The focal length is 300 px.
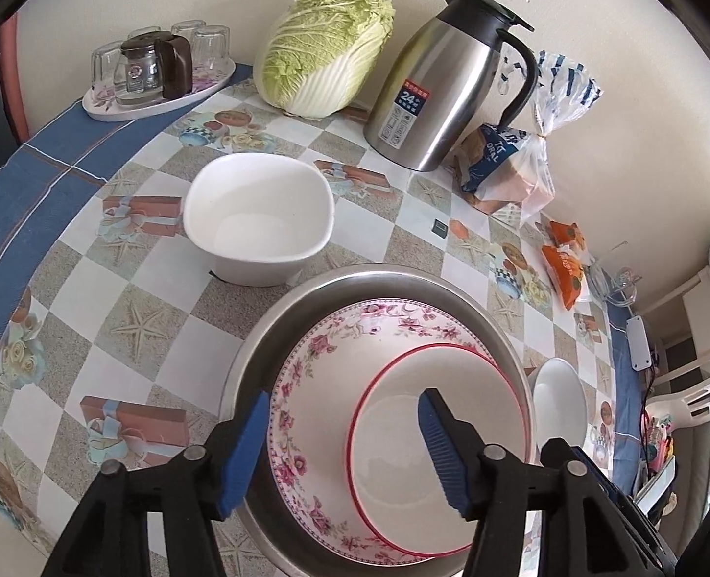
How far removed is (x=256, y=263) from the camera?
0.184 metres

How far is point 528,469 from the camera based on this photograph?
0.066 meters

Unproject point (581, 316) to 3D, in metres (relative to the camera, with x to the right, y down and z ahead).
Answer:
(0.386, 0.036, 0.401)

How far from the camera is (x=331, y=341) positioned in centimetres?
19.3

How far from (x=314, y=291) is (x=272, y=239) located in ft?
0.330

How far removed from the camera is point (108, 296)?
18.8cm

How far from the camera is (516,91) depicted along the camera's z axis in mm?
291

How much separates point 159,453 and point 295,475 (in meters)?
0.104

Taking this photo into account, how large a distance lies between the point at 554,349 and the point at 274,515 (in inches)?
15.08

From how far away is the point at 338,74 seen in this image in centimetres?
29.9

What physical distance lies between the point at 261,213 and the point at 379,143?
0.212 metres

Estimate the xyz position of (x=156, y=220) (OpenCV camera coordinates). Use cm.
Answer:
(-18.6, -6.9, 23.4)

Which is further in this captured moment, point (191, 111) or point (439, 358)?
point (191, 111)

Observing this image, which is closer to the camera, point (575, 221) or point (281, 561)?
point (281, 561)

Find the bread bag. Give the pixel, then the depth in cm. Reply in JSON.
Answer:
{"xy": [499, 169], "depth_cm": 33.7}

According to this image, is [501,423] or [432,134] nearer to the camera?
[501,423]

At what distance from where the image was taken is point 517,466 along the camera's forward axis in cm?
6.3

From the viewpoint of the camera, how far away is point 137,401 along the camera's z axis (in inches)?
6.45
